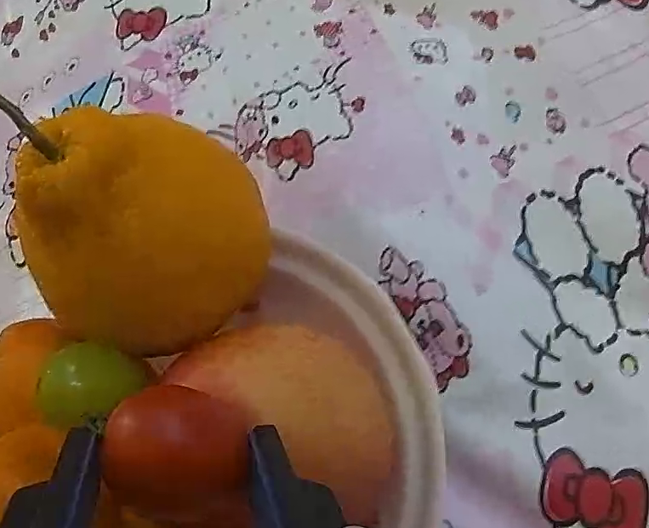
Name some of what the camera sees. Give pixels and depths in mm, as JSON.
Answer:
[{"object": "green fruit", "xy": [86, 382], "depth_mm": 138}, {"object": "red tomato", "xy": [176, 454], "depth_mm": 107}, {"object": "plate", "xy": [412, 389], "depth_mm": 165}]

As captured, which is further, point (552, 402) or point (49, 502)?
point (552, 402)

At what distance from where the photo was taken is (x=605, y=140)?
180 mm

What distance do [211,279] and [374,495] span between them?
8.2 centimetres

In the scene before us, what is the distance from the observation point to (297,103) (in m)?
0.236

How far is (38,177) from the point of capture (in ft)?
0.387

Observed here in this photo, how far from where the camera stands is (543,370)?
6.66 inches

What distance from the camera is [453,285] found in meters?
0.187

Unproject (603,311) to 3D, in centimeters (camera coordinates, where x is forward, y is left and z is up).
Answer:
(16.8, -10.1, -1.4)

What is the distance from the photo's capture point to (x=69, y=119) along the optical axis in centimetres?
12.3

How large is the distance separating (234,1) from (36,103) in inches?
6.35

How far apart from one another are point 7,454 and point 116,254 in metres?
0.063

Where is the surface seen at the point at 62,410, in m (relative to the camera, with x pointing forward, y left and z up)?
(0.134, 0.075, -0.043)

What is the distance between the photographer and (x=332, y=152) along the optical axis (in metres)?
0.220

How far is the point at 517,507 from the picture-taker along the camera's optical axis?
0.514ft

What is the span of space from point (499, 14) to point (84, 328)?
213 millimetres

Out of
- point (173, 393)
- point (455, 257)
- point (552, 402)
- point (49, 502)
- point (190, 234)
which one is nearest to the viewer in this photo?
point (49, 502)

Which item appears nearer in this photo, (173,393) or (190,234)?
(173,393)
